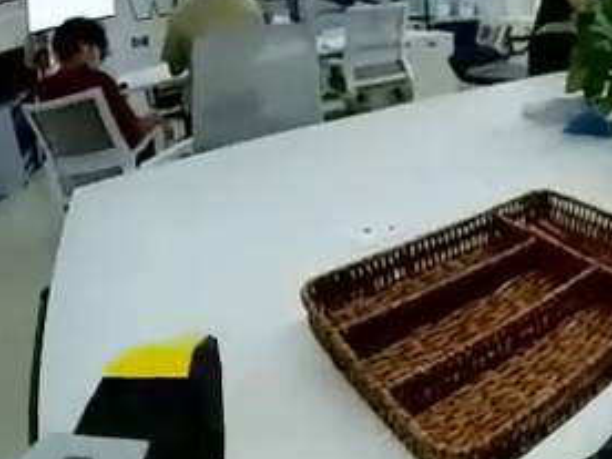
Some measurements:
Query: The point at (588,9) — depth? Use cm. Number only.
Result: 70.3
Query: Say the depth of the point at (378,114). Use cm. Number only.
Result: 120.4
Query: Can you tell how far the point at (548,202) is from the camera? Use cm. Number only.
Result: 55.5
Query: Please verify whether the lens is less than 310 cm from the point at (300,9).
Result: no
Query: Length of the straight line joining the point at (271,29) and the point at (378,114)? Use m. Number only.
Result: 0.584
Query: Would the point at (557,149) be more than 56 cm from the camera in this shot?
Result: yes
